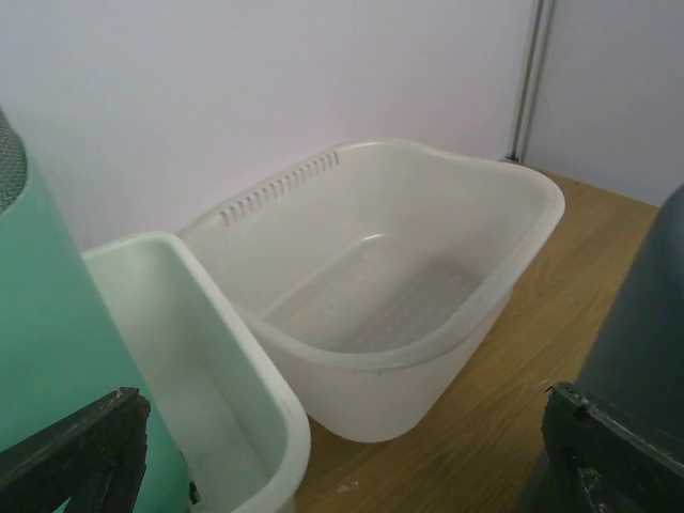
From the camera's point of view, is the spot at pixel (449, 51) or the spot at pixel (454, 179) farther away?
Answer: The spot at pixel (449, 51), by depth.
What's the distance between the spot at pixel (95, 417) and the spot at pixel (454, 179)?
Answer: My estimate is 49.5 centimetres.
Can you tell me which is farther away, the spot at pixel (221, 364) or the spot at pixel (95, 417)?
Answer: The spot at pixel (221, 364), it's more distant.
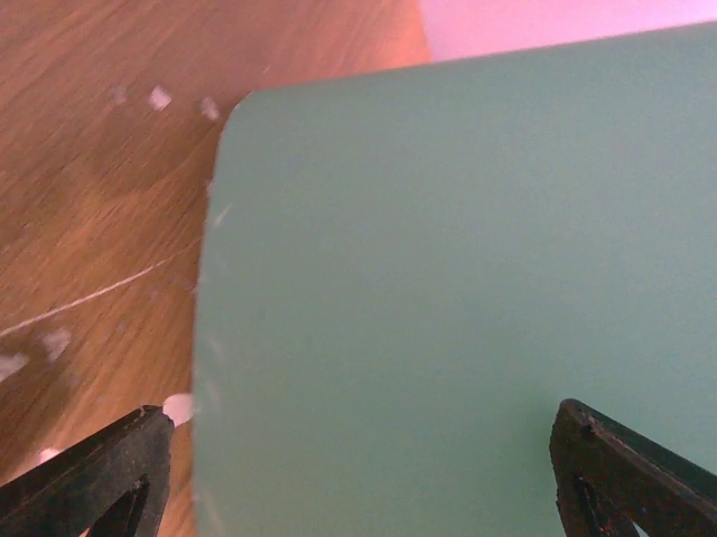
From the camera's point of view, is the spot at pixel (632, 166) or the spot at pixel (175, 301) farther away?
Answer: The spot at pixel (175, 301), by depth.
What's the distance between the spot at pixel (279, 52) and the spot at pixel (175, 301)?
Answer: My estimate is 11.7 centimetres.
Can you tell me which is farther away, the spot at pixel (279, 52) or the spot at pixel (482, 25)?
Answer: The spot at pixel (482, 25), it's more distant.
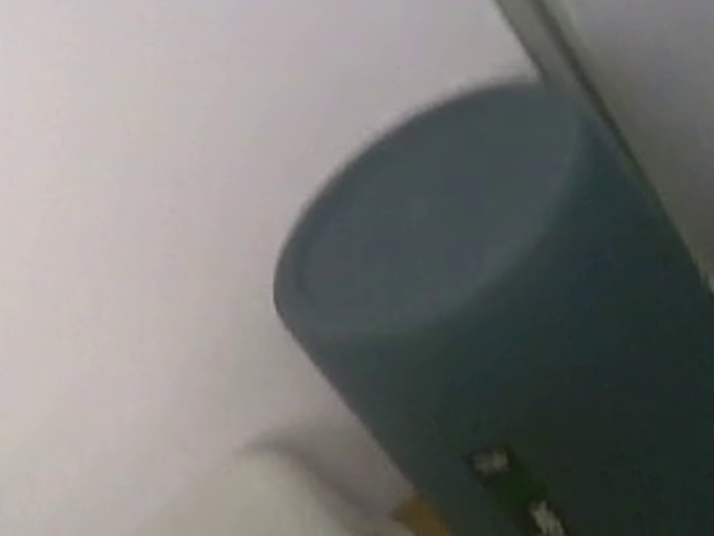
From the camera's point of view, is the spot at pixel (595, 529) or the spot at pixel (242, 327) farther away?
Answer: The spot at pixel (242, 327), by depth.
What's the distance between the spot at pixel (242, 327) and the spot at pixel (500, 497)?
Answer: My estimate is 26.2 centimetres.
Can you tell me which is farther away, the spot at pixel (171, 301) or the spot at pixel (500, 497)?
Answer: The spot at pixel (171, 301), it's more distant.
